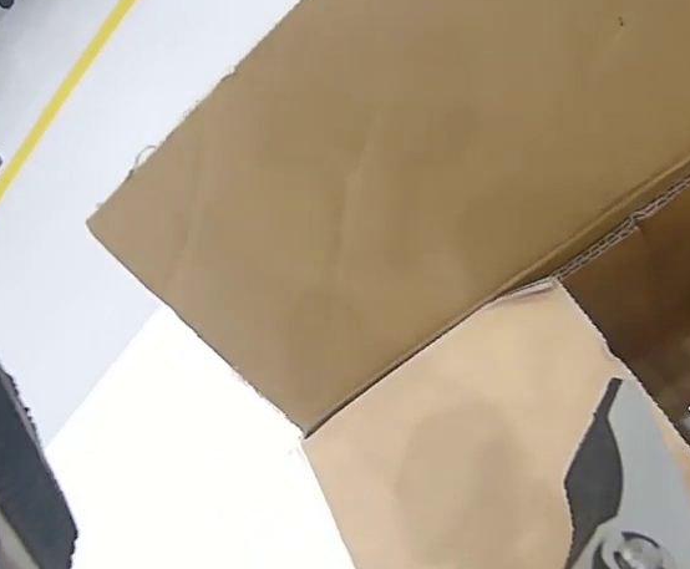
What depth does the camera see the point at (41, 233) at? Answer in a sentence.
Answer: Along the camera's viewing axis, the point at (41, 233) is 1.827 m out.
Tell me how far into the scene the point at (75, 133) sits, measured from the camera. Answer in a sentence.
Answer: The picture puts the point at (75, 133) at a depth of 1.905 m.
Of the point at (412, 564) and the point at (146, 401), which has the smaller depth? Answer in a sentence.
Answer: The nearer to the camera, of the point at (412, 564) and the point at (146, 401), is the point at (412, 564).
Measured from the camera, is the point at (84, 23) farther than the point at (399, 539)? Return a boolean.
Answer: True
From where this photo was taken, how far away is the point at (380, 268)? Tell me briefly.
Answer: The depth of the point at (380, 268) is 0.211 m.
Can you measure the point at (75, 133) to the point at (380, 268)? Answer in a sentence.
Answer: Taking depth into account, the point at (75, 133) and the point at (380, 268) are 1.968 m apart.
